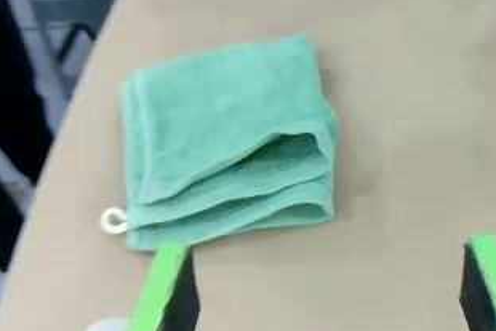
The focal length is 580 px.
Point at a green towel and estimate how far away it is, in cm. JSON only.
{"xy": [229, 127], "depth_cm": 47.6}
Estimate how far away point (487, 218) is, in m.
0.42
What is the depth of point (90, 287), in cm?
40.8
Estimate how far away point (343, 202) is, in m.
0.44
